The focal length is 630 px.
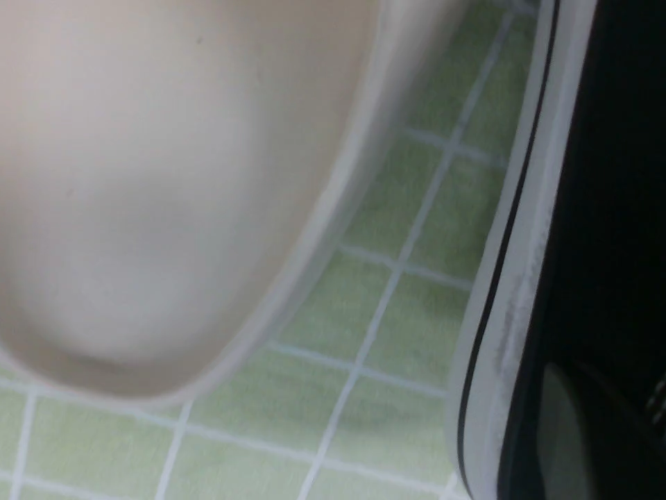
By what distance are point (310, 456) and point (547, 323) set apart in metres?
0.131

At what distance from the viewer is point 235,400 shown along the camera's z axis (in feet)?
0.702

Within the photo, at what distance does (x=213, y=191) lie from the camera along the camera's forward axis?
169mm

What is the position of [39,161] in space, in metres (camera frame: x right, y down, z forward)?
(-0.073, -0.022, 0.156)

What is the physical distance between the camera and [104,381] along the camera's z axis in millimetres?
182

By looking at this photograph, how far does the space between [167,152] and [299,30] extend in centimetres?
4.6

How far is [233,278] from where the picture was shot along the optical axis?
0.175 meters

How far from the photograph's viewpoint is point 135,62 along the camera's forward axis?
0.153 meters

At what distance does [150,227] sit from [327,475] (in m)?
0.115

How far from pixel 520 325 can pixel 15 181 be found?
12.4 centimetres

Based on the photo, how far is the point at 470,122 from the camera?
0.180m

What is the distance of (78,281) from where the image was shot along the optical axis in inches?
6.87

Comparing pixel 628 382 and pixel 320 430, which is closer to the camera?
pixel 628 382

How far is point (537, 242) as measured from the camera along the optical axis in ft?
0.381

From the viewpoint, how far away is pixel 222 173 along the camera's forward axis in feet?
0.550

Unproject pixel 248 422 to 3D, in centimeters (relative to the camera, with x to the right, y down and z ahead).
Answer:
(-2.9, 6.0, 21.8)

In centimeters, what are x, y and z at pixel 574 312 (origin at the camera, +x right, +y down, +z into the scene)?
(4.6, 1.2, 11.9)

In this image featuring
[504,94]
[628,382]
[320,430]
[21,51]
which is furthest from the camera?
[320,430]

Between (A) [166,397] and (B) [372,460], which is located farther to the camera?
(B) [372,460]

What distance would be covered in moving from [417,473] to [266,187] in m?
0.125

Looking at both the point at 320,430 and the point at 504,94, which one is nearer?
the point at 504,94

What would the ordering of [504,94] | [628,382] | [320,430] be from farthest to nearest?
[320,430]
[504,94]
[628,382]

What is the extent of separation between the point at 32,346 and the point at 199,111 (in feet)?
0.269
